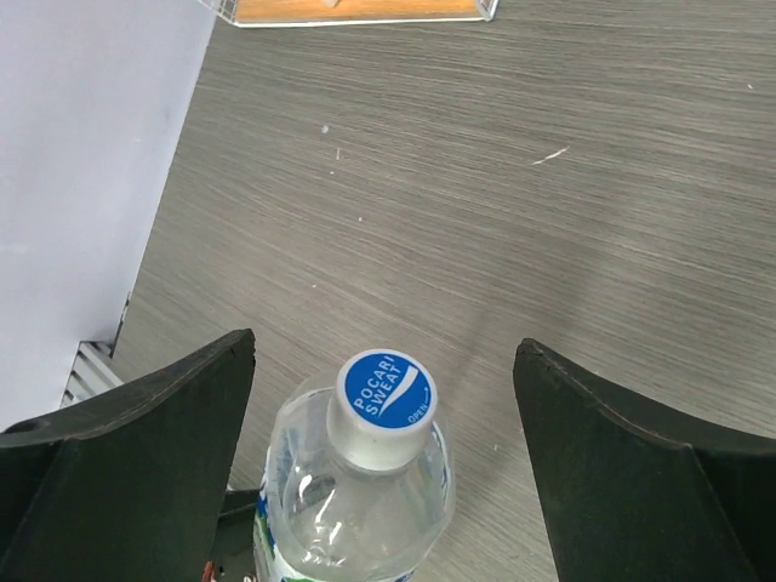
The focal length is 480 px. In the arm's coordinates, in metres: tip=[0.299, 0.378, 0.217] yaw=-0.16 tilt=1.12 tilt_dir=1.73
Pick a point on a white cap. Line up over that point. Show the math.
White cap: at (381, 411)
Spot straight below the gripper: (380, 347)
Gap right in the picture ~ 0.009 m
Gap up in the picture ~ -0.018 m
Picture right, in the arm's axes = (cos(yaw), sin(yaw)) = (cos(-0.16), sin(-0.16)) = (0.987, -0.159)
Picture up, in the arm's axes = (-sin(yaw), cos(yaw)) = (0.159, 0.987)
Move = gap right * picture right + gap up * picture up = 0.009 * (0.987, -0.159) + (-0.018) * (0.159, 0.987) = (0.006, -0.019) m
Goal = tip + move = (0.299, 0.378) + (0.006, -0.019) = (0.305, 0.359) m
Length of the move = sqrt(0.006**2 + (-0.019)**2) = 0.01992 m
Already lined up (within 0.02 m)? 0.01992 < 0.02, so yes
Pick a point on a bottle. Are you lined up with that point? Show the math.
Bottle: at (357, 497)
Spot straight below the gripper: (380, 347)
Gap right in the picture ~ -0.007 m
Gap up in the picture ~ -0.046 m
Picture right, in the arm's axes = (cos(yaw), sin(yaw)) = (cos(-0.16), sin(-0.16)) = (0.987, -0.159)
Picture up, in the arm's axes = (-sin(yaw), cos(yaw)) = (0.159, 0.987)
Move = gap right * picture right + gap up * picture up = -0.007 * (0.987, -0.159) + (-0.046) * (0.159, 0.987) = (-0.014, -0.044) m
Goal = tip + move = (0.299, 0.378) + (-0.014, -0.044) = (0.285, 0.334) m
Length of the move = sqrt((-0.014)**2 + (-0.044)**2) = 0.046 m
Lined up (within 0.02 m)? 0.046 >= 0.02, so no
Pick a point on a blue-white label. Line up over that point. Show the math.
Blue-white label: at (386, 388)
Spot straight below the gripper: (380, 347)
Gap right in the picture ~ 0.007 m
Gap up in the picture ~ -0.012 m
Picture right, in the arm's axes = (cos(yaw), sin(yaw)) = (cos(-0.16), sin(-0.16)) = (0.987, -0.159)
Picture up, in the arm's axes = (-sin(yaw), cos(yaw)) = (0.159, 0.987)
Move = gap right * picture right + gap up * picture up = 0.007 * (0.987, -0.159) + (-0.012) * (0.159, 0.987) = (0.005, -0.013) m
Goal = tip + move = (0.299, 0.378) + (0.005, -0.013) = (0.304, 0.365) m
Length of the move = sqrt(0.005**2 + (-0.013)**2) = 0.014 m
Already lined up (within 0.02 m)? 0.014 < 0.02, so yes
